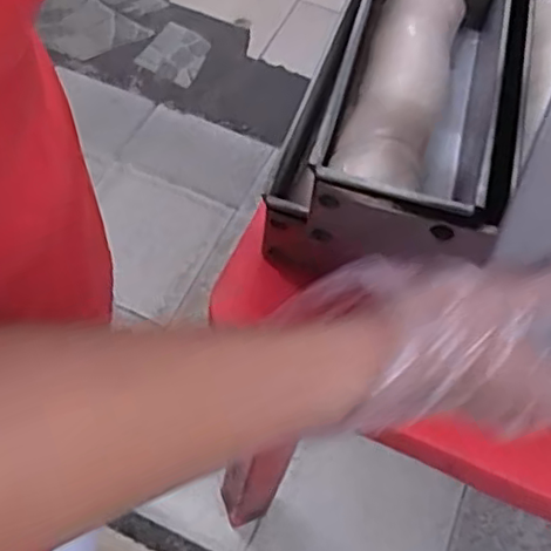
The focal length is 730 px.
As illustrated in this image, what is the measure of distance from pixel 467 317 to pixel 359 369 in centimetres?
5.8

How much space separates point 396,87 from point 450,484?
873mm

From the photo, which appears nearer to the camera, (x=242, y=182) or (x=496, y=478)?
(x=496, y=478)

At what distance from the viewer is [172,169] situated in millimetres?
1600

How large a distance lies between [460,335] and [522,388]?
3.9 cm

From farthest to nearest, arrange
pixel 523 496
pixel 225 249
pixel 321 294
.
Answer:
pixel 225 249
pixel 523 496
pixel 321 294

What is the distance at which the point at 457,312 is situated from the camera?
13.60 inches

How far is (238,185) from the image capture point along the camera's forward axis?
156.4 cm

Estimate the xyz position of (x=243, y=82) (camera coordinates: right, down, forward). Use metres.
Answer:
(-0.078, -0.470, 1.714)

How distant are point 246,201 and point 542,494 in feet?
3.415

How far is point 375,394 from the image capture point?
0.335 m

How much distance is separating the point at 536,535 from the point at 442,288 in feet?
3.490

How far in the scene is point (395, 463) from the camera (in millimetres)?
1304

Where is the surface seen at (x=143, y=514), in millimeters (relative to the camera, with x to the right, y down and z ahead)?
(-211, 374, 1244)

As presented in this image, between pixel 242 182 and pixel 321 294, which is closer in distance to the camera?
pixel 321 294

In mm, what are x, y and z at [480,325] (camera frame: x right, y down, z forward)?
(96, 22, 345)

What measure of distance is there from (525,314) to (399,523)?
1.001 metres

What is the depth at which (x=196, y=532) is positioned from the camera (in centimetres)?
124.0

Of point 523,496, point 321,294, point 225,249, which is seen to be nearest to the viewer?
point 321,294

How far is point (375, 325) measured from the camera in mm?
340

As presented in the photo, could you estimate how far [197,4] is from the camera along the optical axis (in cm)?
186.3

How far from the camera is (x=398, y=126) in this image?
571 millimetres
